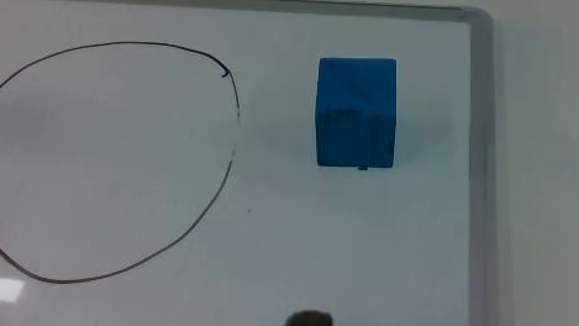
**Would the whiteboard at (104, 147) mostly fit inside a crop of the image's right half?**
No.

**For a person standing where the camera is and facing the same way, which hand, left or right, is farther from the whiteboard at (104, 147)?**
Right.

